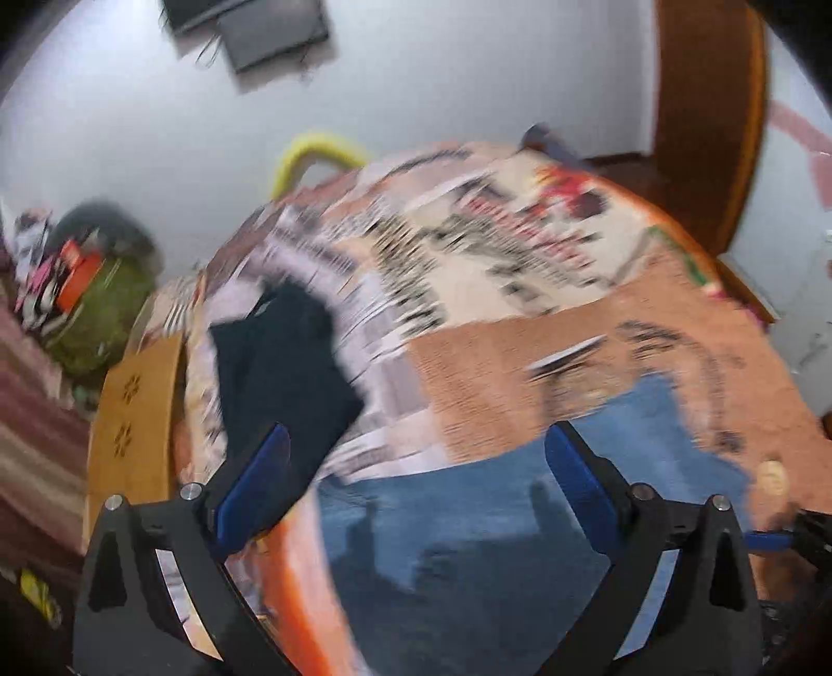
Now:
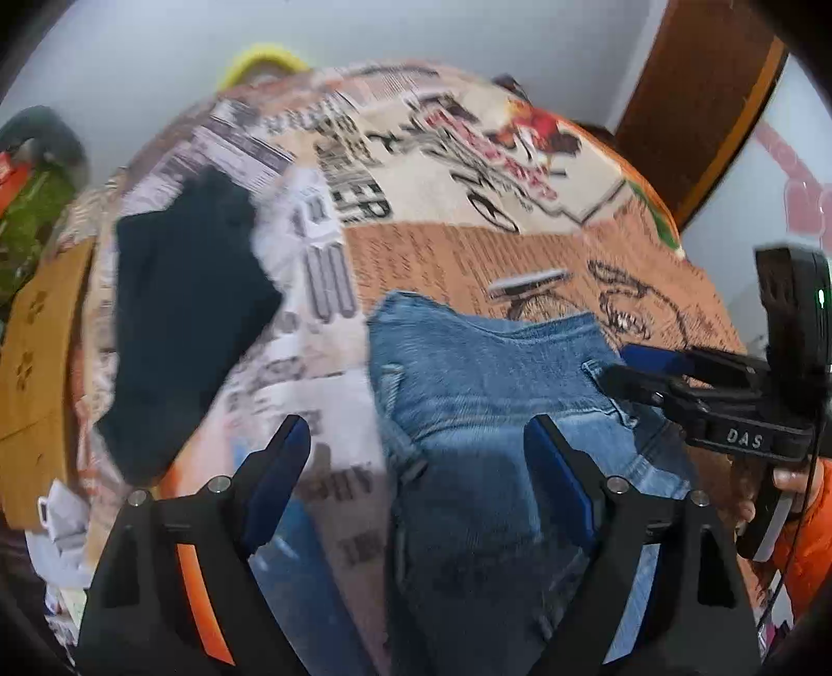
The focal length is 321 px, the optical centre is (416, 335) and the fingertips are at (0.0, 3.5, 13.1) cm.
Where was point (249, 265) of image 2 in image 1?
[332, 371]
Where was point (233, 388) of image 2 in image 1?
[330, 469]
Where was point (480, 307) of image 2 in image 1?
[523, 386]
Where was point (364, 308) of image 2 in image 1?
[431, 401]
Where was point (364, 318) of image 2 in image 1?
[432, 409]
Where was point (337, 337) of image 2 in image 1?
[413, 426]
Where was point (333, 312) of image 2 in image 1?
[406, 409]
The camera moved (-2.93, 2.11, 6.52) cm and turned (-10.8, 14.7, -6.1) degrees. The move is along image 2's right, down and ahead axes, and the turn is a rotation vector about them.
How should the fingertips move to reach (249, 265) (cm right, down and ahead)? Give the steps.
Same point in image 1: (332, 371)
Lens distortion: too large to triangulate
Depth by eye ≈ 18.2 cm
Right of the camera ≈ -10.7 cm
Down from the camera ≈ -4.4 cm
Offset = (right, down, depth) − fingertips = (-10.7, -4.4, 18.2) − (0.0, 3.5, 13.1) = (-10.7, -7.9, 5.1) cm
Would closing now pinch that exact spot? no
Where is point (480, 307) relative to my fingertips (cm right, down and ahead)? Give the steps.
Same point in image 1: (523, 386)
Lens distortion: too large to triangulate
Depth by eye ≈ 22.7 cm
Right of the camera = (x − centre x) × depth ÷ focal length = (480 − 416) × 22.7 ÷ 321 = 4.5 cm
Down from the camera = (y − centre y) × depth ÷ focal length = (307 − 335) × 22.7 ÷ 321 = -2.0 cm
Offset = (right, down, depth) − fingertips = (4.5, -2.0, 22.7) − (0.0, 3.5, 13.1) = (4.5, -5.5, 9.6) cm
Would closing now pinch that exact spot? no
